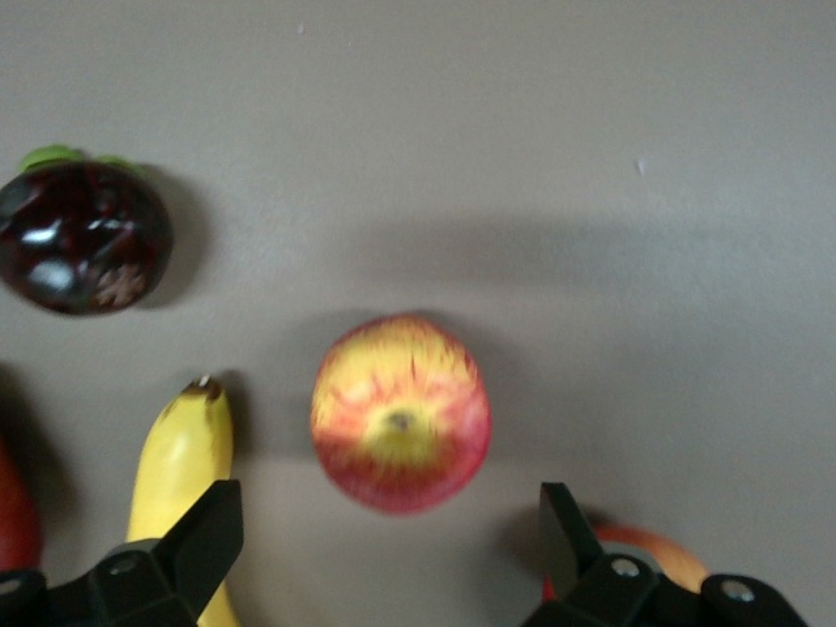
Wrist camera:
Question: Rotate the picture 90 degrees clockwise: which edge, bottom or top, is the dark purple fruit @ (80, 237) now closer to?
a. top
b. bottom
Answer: a

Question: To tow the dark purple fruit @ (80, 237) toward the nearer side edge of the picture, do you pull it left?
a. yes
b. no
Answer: a

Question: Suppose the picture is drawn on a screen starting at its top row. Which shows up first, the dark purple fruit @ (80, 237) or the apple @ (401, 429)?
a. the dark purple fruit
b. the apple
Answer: a

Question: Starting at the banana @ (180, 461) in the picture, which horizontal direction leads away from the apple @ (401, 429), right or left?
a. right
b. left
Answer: b

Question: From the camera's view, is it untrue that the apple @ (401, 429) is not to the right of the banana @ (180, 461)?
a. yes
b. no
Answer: a

